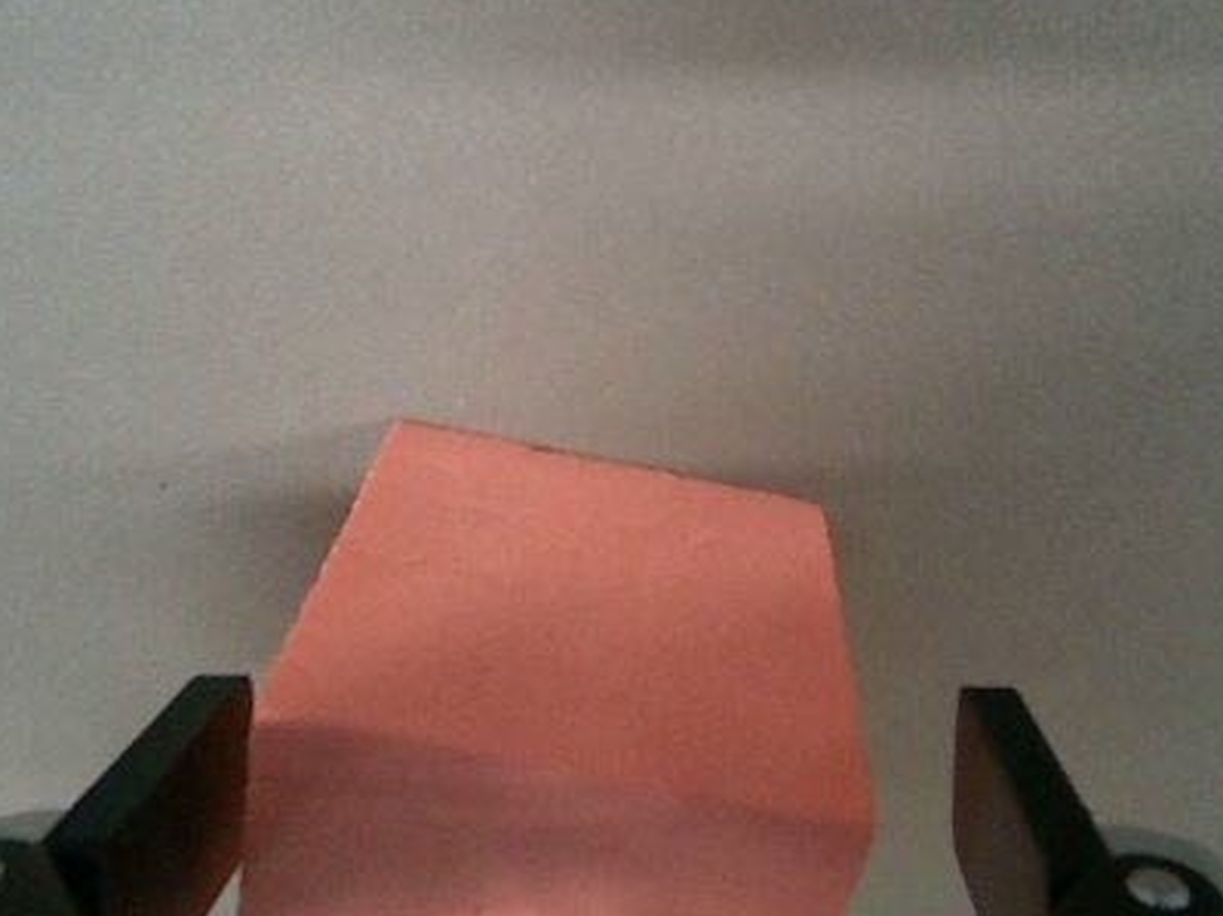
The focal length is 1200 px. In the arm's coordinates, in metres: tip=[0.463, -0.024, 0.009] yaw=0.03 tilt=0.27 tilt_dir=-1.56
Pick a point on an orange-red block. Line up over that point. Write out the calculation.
Orange-red block: pixel (560, 788)
Spot straight below the gripper: (607, 746)
Gap right in the picture: about -0.001 m
Gap up in the picture: about 0.029 m (measured in the arm's xy plane; from this camera angle, the point appears below the landing spot)
Picture right, in the arm's axes = (cos(yaw), sin(yaw)) = (cos(0.03), sin(0.03)) = (1.000, 0.030)
Picture up, in the arm's axes = (-sin(yaw), cos(yaw)) = (-0.030, 1.000)
Move = gap right * picture right + gap up * picture up = -0.001 * (1.000, 0.030) + 0.029 * (-0.030, 1.000) = (-0.002, 0.029) m
New position = tip + move = (0.463, -0.024) + (-0.002, 0.029) = (0.461, 0.005) m
Length of the move = sqrt((-0.002)^2 + 0.029^2) = 0.029 m
Lined up before the move (within 0.02 m)? 0.029 >= 0.02, so no
